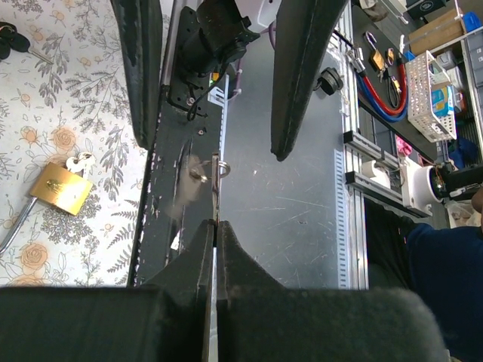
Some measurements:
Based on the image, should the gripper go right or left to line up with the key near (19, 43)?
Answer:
left
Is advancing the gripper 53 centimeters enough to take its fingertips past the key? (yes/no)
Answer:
yes
